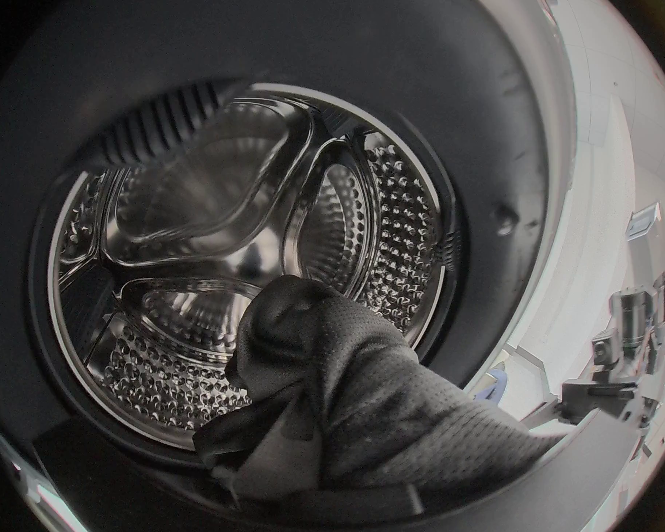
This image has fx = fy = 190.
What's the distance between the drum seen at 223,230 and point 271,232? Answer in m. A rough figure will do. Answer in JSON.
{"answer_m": 0.07}
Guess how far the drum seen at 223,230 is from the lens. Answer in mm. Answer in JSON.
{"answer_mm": 246}
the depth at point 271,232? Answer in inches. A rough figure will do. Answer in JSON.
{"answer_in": 11}
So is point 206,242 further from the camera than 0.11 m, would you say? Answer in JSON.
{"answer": true}
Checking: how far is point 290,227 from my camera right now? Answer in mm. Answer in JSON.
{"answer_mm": 298}
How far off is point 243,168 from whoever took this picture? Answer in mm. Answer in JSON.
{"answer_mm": 236}
